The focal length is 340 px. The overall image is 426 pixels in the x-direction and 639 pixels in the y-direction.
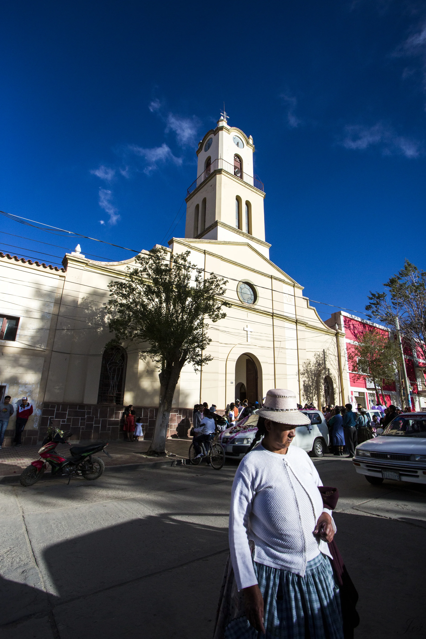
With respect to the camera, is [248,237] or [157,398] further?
[248,237]

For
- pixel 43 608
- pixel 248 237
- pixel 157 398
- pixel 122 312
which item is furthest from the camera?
pixel 248 237

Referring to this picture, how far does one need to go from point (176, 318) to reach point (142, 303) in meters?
1.34

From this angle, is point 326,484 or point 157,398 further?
point 157,398

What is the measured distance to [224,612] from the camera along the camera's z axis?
1769 millimetres

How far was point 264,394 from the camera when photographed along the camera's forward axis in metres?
19.5

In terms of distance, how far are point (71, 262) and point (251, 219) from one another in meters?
13.6

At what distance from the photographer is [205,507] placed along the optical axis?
5.69 metres

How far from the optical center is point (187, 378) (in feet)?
56.1

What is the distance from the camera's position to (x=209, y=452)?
9734 millimetres

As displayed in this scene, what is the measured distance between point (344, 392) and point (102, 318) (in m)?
18.2

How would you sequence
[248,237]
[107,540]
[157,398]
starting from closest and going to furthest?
[107,540] < [157,398] < [248,237]

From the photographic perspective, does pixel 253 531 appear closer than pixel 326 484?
Yes

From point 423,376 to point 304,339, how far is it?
1744cm

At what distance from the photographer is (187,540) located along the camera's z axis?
428 centimetres

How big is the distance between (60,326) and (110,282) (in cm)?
286

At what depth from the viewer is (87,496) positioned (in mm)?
6387

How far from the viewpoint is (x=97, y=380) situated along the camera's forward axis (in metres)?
14.2

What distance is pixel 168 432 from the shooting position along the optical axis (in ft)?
52.7

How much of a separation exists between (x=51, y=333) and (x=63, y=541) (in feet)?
34.9

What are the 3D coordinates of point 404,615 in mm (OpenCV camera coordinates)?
(1552, 2403, 2762)

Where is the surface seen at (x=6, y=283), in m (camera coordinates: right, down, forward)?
(-7.84, -1.36, 12.92)

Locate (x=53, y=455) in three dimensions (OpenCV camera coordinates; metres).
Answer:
(-3.48, 2.97, 7.42)
